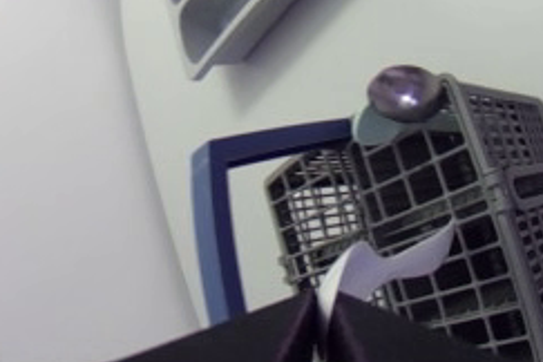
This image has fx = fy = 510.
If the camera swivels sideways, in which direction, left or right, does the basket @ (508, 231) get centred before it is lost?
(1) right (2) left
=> (1)
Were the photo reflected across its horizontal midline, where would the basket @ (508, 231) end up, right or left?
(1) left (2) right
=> (2)
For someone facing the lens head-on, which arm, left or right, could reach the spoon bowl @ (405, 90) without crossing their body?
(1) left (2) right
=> (1)
